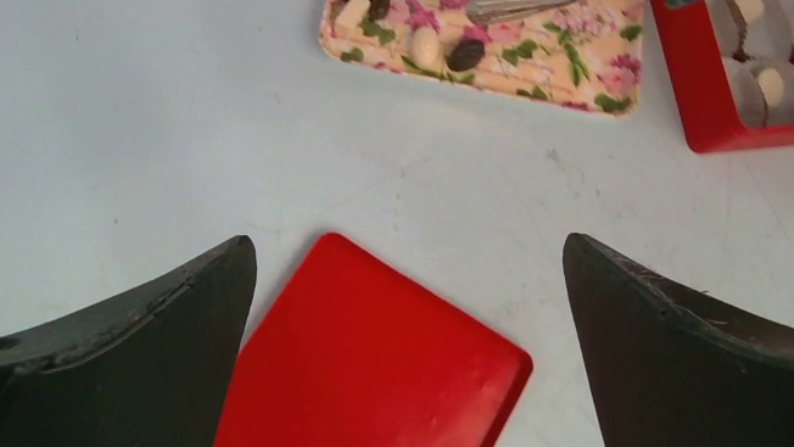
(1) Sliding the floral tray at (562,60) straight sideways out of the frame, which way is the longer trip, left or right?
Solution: left
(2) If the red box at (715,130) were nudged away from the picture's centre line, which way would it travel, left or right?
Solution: right
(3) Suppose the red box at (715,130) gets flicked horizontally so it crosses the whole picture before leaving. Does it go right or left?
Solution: left
